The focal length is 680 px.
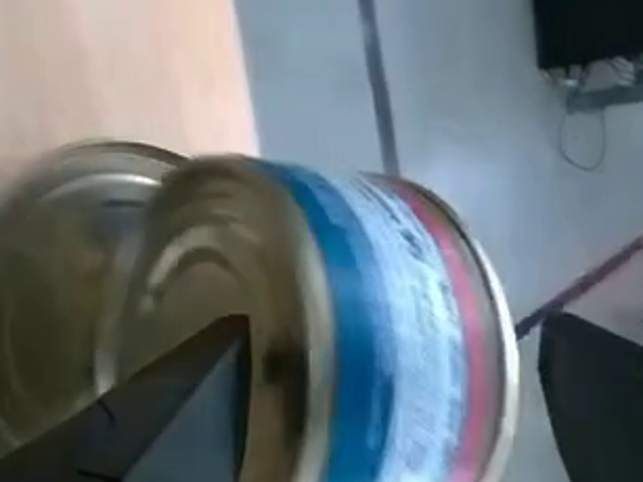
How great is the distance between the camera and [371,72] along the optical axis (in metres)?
1.847

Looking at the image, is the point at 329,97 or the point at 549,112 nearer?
the point at 329,97

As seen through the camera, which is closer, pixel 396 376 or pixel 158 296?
pixel 396 376

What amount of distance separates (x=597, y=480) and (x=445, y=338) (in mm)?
35

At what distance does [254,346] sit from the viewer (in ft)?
0.358

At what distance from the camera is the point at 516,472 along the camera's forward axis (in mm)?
2436

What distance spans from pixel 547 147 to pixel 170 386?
8.891 ft

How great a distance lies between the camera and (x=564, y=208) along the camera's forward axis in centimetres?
270.7

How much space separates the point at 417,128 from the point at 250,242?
6.343ft

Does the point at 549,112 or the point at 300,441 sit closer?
the point at 300,441

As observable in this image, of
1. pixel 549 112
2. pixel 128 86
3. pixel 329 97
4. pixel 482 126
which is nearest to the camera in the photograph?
pixel 128 86

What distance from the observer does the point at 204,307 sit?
0.121 metres

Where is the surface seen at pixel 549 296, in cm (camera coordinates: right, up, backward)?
(88.8, -21.4, -260.5)

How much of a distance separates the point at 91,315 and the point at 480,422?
0.086 metres

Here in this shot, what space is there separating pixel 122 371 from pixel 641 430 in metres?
0.096

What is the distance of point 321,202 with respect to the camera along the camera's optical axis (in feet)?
0.365

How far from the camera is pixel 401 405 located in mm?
109

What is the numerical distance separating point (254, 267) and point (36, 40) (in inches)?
4.59

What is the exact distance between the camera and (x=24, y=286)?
0.150m

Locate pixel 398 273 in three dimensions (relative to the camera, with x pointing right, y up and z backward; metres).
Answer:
(0.013, -0.005, -0.112)

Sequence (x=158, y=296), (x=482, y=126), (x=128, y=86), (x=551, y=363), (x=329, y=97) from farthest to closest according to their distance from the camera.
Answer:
1. (x=482, y=126)
2. (x=329, y=97)
3. (x=128, y=86)
4. (x=158, y=296)
5. (x=551, y=363)

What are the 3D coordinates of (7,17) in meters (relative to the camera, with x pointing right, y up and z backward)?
(-0.084, 0.059, -0.180)

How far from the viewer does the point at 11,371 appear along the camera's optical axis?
5.86 inches
